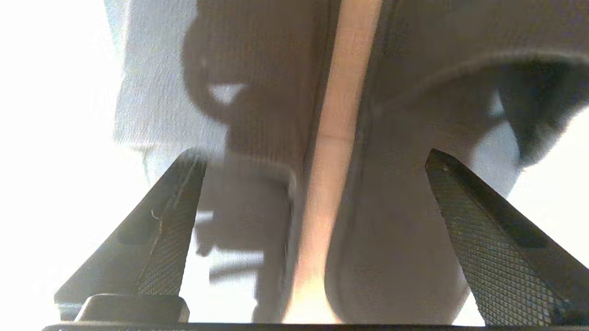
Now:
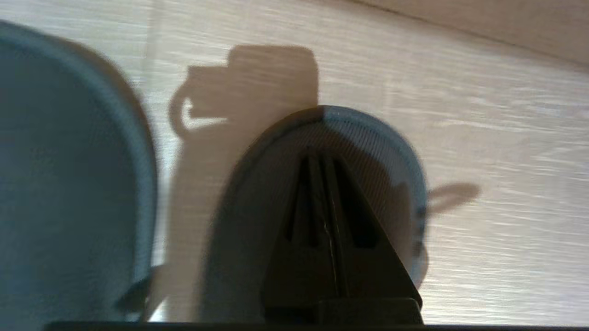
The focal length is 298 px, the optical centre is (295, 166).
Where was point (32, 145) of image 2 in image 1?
out of view
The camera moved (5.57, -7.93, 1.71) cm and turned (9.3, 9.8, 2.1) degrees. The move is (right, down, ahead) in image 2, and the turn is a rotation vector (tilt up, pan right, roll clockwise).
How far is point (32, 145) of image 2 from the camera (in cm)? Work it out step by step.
In image 1: out of view, so can't triangulate
Depth ~ 12.8 cm
